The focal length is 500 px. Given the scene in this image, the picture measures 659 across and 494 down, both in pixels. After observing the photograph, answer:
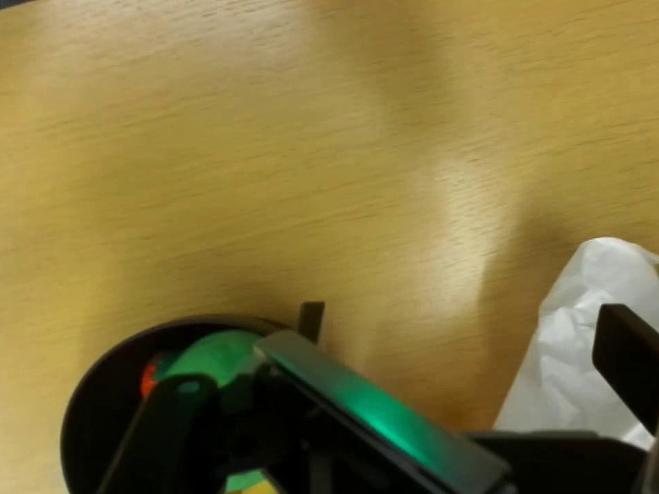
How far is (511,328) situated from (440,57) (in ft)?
0.61

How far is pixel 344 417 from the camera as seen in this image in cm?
8.8

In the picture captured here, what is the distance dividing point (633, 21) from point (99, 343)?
40.7 cm

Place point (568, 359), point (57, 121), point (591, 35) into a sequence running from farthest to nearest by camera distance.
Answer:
point (57, 121) > point (591, 35) > point (568, 359)

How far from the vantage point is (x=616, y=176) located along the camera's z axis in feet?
1.03

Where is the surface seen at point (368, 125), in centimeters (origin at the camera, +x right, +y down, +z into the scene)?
(2.6, -7.8, 32.1)

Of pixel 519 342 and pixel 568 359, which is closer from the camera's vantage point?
pixel 568 359

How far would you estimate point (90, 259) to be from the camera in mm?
351

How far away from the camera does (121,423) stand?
343 mm

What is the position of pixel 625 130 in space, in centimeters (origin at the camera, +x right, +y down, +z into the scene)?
(18.9, -7.5, 31.0)

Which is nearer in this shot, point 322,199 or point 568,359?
point 568,359

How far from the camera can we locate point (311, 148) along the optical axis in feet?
1.07

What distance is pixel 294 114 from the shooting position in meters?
0.32

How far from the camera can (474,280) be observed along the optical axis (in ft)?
1.10

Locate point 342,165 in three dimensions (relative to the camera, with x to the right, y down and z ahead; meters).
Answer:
(0.009, -0.053, 0.327)

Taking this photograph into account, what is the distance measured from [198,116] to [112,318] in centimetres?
15.0

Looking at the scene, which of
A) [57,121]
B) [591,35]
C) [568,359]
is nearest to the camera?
[568,359]

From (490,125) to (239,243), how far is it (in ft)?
0.59

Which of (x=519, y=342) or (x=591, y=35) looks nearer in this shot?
(x=591, y=35)

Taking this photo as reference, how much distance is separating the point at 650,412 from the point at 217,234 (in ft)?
0.89

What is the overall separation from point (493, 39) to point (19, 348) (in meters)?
0.38

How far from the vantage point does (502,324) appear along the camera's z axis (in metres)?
0.34

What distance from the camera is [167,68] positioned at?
0.32 metres
